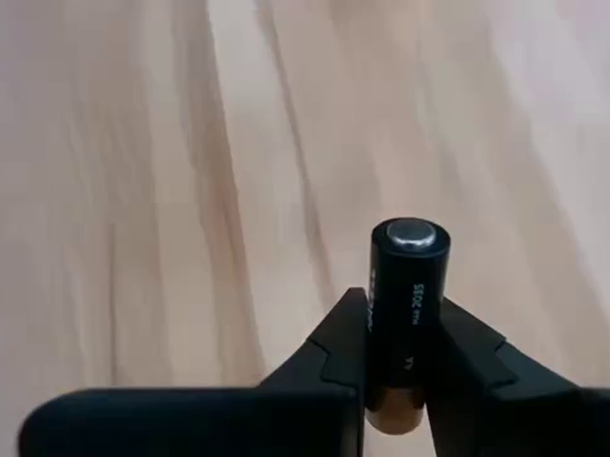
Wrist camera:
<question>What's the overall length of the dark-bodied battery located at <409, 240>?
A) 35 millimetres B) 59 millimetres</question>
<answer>A</answer>
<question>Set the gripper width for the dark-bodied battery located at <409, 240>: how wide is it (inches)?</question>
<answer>0.5 inches</answer>
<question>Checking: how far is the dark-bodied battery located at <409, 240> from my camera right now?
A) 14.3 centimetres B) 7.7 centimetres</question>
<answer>B</answer>
